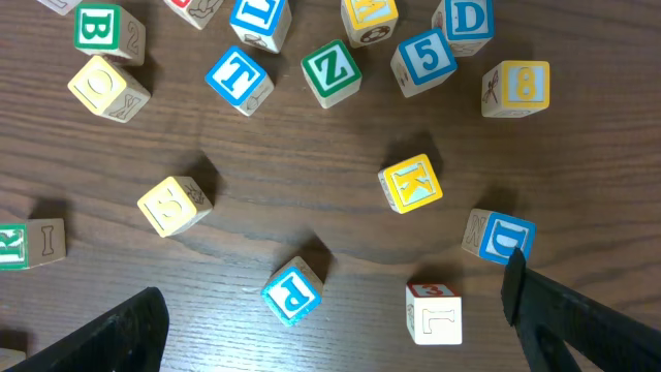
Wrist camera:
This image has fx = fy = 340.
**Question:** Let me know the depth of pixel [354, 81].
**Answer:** 8.4 inches

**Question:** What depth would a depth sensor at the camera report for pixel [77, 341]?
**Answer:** 2.6 inches

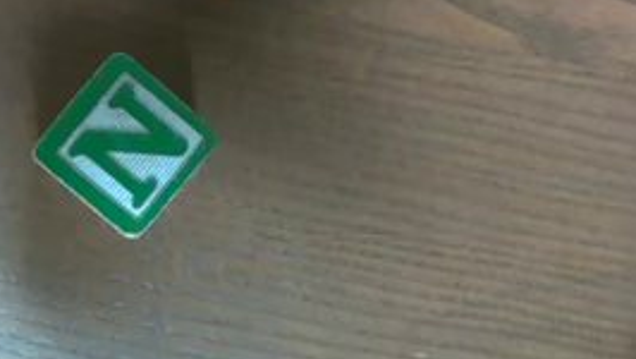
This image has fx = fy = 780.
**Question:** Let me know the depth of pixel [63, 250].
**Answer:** 7.2 inches

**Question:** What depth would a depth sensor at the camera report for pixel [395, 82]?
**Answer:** 8.3 inches

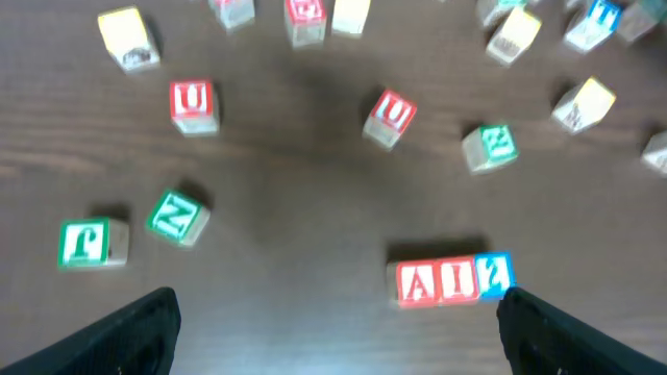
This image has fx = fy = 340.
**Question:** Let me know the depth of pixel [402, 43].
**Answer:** 12.7 inches

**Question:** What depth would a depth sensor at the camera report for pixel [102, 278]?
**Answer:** 9.7 inches

